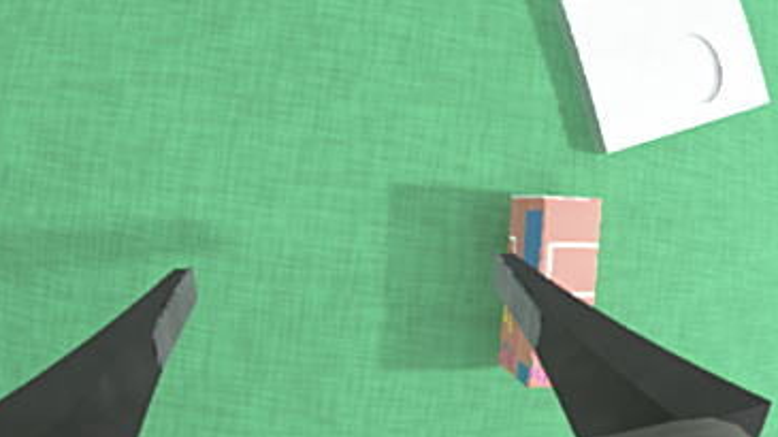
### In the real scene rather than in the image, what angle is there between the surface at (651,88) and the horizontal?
0°.

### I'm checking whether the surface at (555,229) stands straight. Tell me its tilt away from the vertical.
88°.

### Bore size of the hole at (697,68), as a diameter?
1.3 inches.

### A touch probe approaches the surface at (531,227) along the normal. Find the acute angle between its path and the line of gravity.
89°.

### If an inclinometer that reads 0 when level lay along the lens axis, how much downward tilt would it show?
81°.

